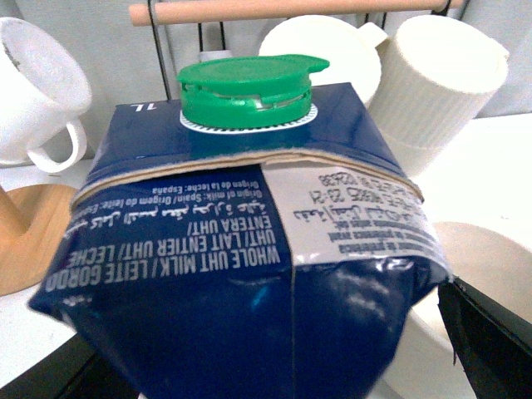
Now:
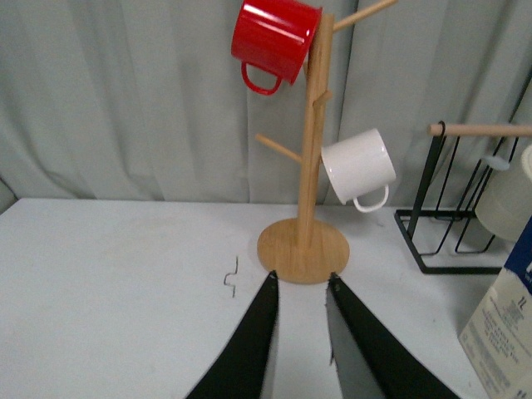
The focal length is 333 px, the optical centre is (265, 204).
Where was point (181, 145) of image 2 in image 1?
out of view
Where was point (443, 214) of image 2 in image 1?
hidden
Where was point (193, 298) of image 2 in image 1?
out of view
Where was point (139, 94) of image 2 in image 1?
out of view
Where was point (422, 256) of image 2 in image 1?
hidden
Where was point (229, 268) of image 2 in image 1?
out of view
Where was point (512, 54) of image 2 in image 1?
out of view
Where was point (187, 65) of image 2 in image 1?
out of view
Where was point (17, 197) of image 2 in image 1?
out of view
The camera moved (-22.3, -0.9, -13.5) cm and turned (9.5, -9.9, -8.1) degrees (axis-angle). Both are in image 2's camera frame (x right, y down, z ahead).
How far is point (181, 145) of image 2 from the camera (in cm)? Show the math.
Match in image 1: out of view, so can't triangulate
Depth by eye: about 47.4 cm
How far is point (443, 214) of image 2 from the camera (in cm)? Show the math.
Match in image 1: hidden, so can't triangulate
Depth by eye: about 52.0 cm
